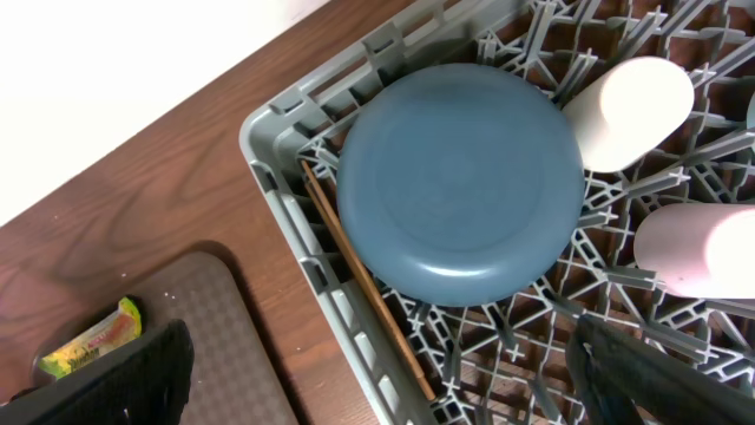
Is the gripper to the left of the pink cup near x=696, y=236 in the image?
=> Yes.
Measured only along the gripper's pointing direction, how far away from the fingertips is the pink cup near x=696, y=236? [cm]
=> 15.0 cm.
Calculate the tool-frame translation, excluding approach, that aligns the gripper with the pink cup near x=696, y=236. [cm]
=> Right by 21.2 cm and down by 4.8 cm.
